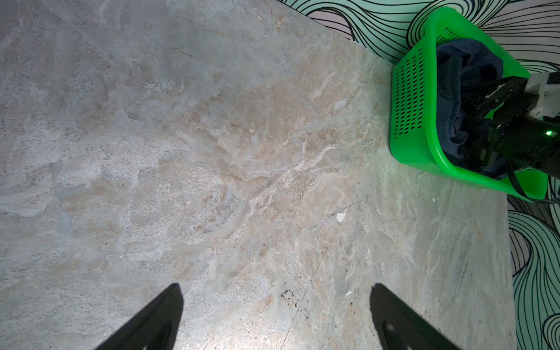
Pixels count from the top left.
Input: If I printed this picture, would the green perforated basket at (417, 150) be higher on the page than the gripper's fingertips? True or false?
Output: True.
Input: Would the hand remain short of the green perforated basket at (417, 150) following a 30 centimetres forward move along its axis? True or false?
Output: false
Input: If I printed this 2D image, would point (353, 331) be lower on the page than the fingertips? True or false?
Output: True.
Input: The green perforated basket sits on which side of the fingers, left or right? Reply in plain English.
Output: Relative to my fingers, the green perforated basket is on my right.
